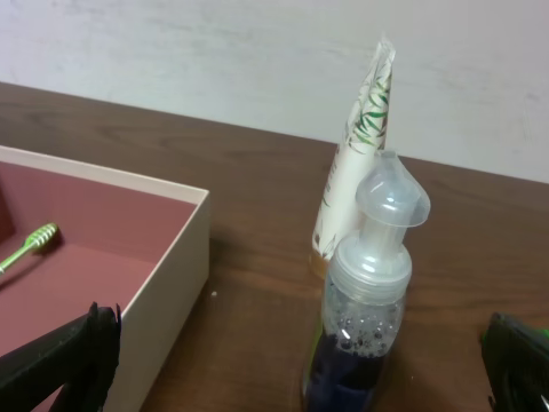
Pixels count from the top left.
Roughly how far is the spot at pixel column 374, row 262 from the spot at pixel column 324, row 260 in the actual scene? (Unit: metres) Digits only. 0.161
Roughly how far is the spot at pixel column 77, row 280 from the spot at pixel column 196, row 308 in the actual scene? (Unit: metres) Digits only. 0.100
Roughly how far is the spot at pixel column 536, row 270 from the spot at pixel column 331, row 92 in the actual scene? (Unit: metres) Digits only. 0.349
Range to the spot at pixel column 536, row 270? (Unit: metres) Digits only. 0.383
